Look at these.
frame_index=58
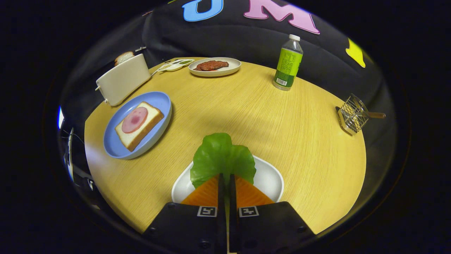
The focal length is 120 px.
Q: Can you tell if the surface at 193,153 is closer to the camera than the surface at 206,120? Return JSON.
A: {"estimate": true}
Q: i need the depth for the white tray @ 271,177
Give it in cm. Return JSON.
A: {"estimate_cm": 16.1}
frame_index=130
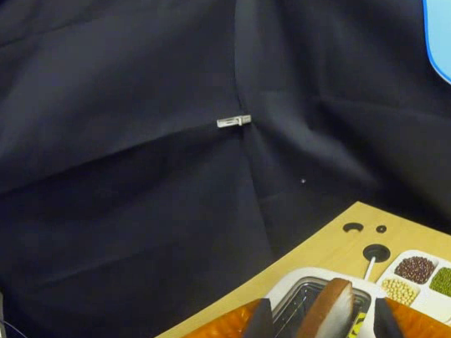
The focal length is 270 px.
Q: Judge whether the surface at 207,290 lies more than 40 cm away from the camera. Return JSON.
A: {"estimate": true}
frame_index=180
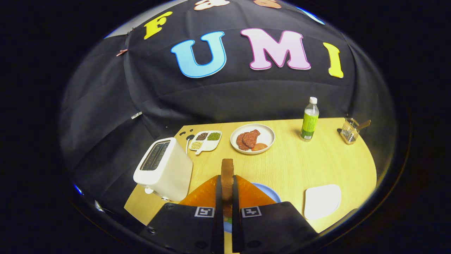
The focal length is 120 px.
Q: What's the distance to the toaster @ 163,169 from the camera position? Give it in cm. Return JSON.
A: {"estimate_cm": 26.3}
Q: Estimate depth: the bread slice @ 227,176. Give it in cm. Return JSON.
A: {"estimate_cm": 12.1}
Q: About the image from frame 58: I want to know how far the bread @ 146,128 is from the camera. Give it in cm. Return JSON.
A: {"estimate_cm": 20.2}
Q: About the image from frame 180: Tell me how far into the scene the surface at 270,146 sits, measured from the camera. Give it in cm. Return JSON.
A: {"estimate_cm": 48.2}
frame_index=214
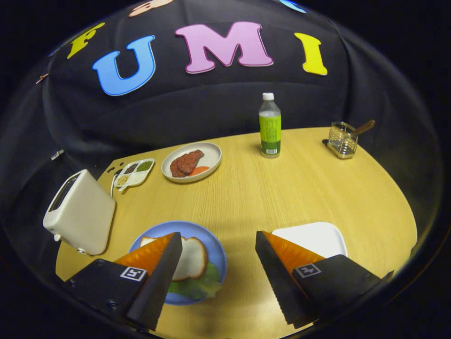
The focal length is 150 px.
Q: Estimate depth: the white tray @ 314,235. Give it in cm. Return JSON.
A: {"estimate_cm": 23.9}
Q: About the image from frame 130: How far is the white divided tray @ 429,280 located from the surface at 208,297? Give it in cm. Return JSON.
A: {"estimate_cm": 72.5}
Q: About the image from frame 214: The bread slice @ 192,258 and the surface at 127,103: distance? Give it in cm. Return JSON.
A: {"estimate_cm": 71.4}
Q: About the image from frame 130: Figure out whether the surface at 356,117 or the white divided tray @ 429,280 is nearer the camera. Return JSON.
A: {"estimate": "white divided tray @ 429,280"}
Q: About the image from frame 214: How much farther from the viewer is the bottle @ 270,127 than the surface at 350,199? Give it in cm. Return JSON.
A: {"estimate_cm": 11.4}
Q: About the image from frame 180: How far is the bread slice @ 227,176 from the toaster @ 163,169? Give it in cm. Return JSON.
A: {"estimate_cm": 23.1}
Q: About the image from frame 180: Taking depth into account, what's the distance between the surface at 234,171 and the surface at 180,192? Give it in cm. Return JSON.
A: {"estimate_cm": 21.6}
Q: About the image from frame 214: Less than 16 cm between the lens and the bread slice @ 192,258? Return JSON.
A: {"estimate": false}
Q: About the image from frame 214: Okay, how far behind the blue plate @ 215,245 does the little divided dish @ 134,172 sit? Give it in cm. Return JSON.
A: {"estimate_cm": 26.3}
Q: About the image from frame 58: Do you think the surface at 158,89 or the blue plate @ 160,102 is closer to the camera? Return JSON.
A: {"estimate": "blue plate @ 160,102"}
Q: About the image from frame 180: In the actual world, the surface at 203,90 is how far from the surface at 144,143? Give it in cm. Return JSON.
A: {"estimate_cm": 70.3}
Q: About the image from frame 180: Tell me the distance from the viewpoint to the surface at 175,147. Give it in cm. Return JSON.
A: {"estimate_cm": 35.0}
